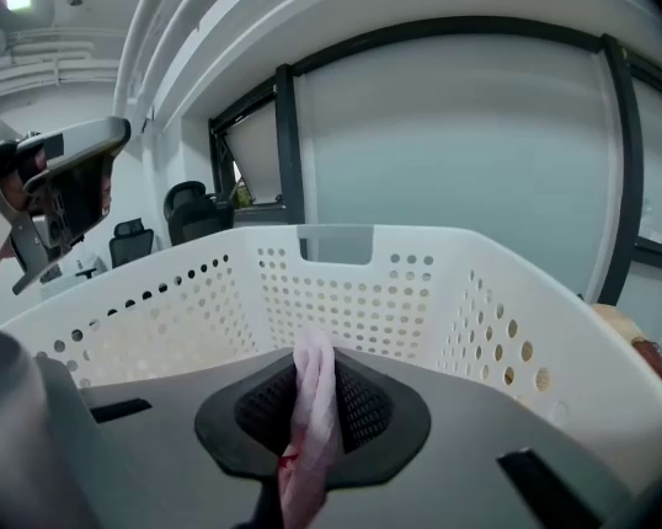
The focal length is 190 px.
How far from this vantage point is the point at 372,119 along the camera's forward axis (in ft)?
2.422

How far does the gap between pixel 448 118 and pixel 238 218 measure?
1.546 m

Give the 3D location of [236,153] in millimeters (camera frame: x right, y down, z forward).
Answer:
(-819, -982, 1357)

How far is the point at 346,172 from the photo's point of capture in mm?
906

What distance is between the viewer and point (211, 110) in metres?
1.025

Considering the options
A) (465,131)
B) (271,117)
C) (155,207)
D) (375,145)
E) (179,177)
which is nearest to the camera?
(465,131)

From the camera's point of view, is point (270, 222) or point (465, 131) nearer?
point (465, 131)

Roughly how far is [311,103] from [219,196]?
2.406 feet

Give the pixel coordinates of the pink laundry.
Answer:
[315,388]

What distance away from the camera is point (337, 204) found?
99.8cm

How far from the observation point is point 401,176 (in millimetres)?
779

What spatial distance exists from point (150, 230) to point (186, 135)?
0.969 metres

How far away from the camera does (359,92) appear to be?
2.315 ft

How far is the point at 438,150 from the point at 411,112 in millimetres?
210

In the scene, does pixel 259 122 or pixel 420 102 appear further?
pixel 259 122

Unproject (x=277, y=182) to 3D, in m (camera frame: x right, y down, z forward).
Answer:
(-0.424, -0.656, 1.366)

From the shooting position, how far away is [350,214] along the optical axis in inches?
38.63

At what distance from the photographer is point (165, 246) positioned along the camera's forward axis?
5.106ft
